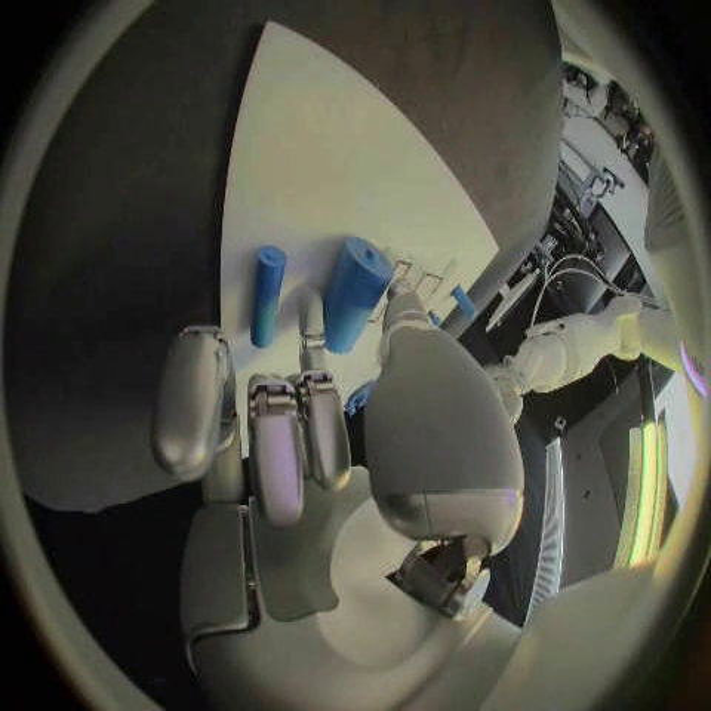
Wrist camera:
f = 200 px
<question>From this vantage point, how far off is the thick blue cylinder @ (x=356, y=291)?
A) 5.8 cm B) 11.1 cm C) 3.1 cm D) 1.6 cm</question>
<answer>B)</answer>
<question>In this picture, how far from the camera is pixel (x=402, y=179)?
A) 5.1 cm B) 1.3 cm C) 10.1 cm D) 2.5 cm</question>
<answer>C)</answer>
<question>What is the depth value of the thinner blue cylinder @ (x=267, y=294)?
A) 4.5 cm B) 9.1 cm</question>
<answer>B)</answer>
